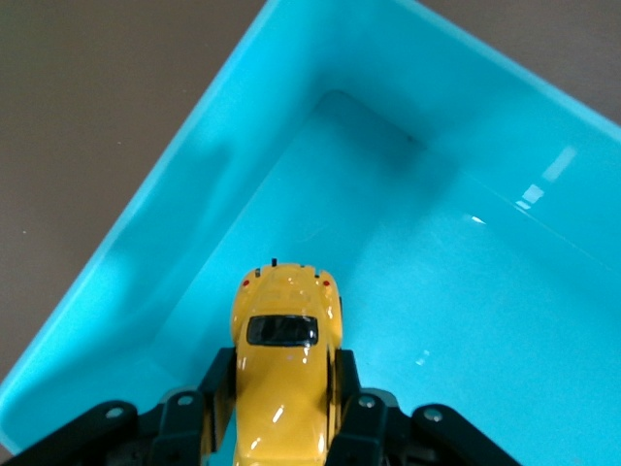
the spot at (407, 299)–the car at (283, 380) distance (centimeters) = 11.8
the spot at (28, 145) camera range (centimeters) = 26.3
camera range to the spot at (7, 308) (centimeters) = 26.0
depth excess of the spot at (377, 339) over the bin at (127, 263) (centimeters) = 6.7
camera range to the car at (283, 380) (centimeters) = 13.8
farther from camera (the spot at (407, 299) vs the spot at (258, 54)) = spot at (407, 299)
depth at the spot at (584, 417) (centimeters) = 21.9
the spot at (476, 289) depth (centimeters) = 22.8
